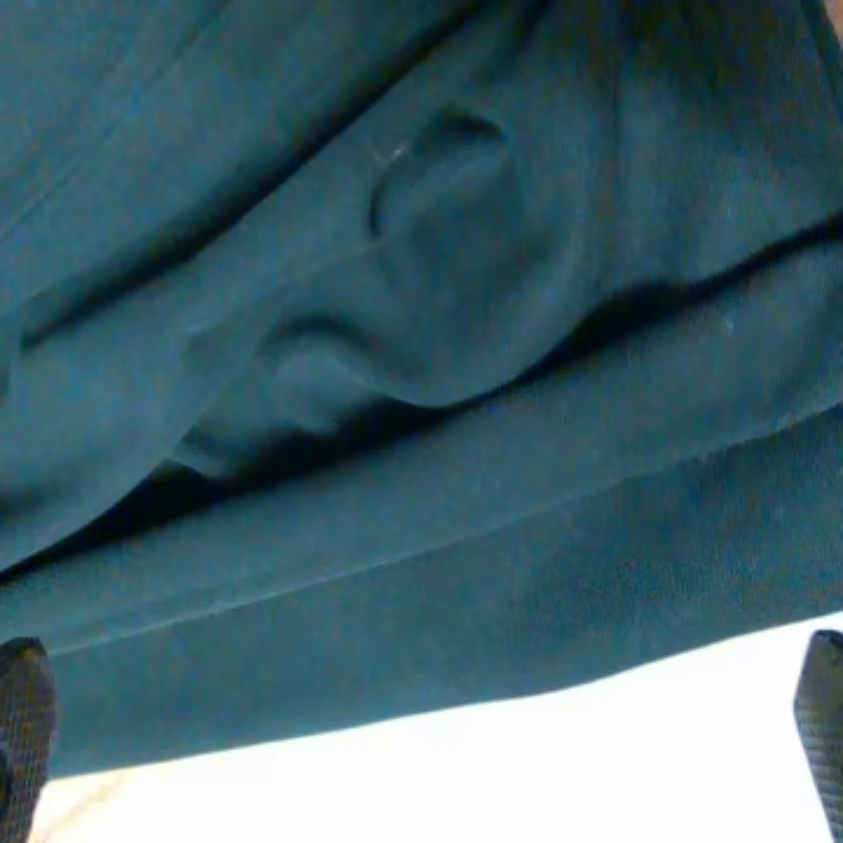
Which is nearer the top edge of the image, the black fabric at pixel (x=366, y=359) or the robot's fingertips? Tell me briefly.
The black fabric at pixel (x=366, y=359) is nearer the top of the image than the robot's fingertips.
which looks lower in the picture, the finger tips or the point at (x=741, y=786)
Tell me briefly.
The point at (x=741, y=786) is lower in the picture.
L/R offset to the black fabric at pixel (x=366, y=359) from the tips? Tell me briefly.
About 1.5 cm left, I think.
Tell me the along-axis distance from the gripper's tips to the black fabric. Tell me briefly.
Something like 12.3 cm.
